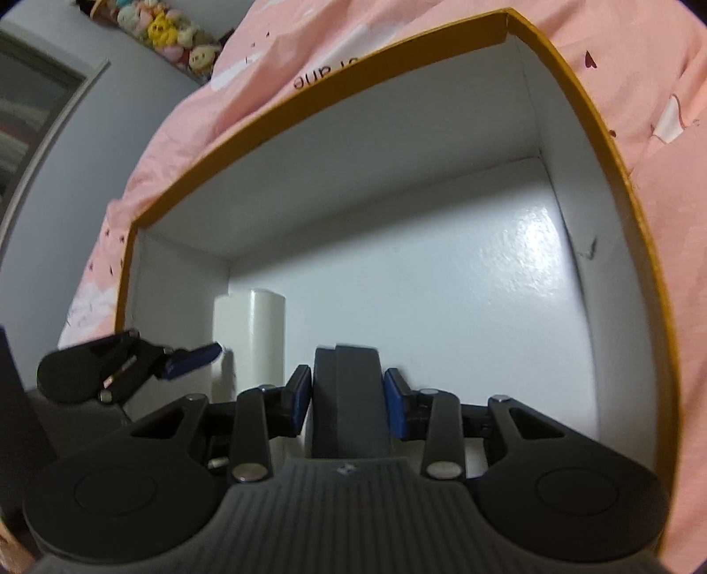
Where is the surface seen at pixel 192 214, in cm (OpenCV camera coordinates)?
(-10.7, -6.2, 20.9)

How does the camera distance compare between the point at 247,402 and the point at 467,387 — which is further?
the point at 467,387

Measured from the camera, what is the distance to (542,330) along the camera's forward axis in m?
0.140

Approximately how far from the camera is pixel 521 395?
0.141 meters

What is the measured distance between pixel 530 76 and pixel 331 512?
16.0 centimetres

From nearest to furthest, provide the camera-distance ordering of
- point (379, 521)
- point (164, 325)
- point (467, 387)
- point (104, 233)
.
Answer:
point (379, 521) → point (467, 387) → point (164, 325) → point (104, 233)

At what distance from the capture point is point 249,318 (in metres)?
0.232

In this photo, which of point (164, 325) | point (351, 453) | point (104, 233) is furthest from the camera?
point (104, 233)

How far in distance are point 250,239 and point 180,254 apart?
63 millimetres

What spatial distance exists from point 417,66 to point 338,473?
0.141 meters

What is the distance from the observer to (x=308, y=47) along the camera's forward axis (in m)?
0.281

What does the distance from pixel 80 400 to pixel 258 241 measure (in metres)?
0.188

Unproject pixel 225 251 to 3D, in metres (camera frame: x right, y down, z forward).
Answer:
(-0.103, -0.044, 0.271)

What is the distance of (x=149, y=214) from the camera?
202 millimetres

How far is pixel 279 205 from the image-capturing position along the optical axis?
0.211 meters

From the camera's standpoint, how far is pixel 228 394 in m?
0.234

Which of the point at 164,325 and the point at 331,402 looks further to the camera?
the point at 164,325

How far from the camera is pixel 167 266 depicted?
0.778 ft

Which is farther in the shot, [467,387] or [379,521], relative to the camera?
[467,387]

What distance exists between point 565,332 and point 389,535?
0.464 feet

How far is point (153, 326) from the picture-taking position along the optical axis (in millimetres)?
224

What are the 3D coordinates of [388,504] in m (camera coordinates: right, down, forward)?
(0.008, 0.035, 0.046)

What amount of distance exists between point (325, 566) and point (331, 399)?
0.083m
